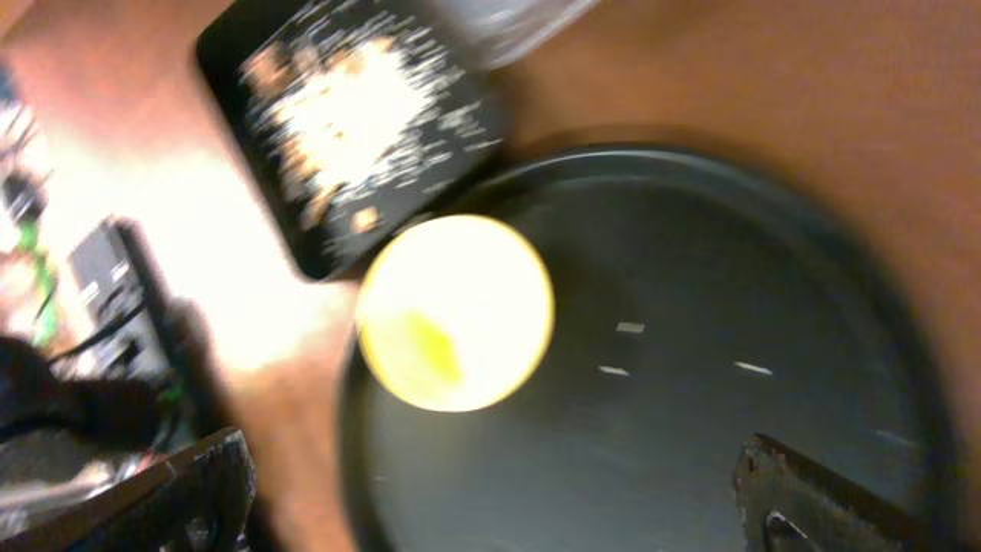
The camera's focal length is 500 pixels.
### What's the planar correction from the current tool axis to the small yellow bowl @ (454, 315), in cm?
left by 2.4 centimetres / down by 10.0 centimetres

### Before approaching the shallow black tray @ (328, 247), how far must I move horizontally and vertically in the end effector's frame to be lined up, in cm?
left by 12.8 centimetres / down by 7.5 centimetres

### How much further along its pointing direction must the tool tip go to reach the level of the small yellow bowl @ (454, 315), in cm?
around 23.5 centimetres

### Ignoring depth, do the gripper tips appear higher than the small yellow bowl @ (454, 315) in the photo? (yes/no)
no

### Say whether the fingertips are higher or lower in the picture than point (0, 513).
higher

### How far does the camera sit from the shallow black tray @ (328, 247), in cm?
around 40.0 centimetres

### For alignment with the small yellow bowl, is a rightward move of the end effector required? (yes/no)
no

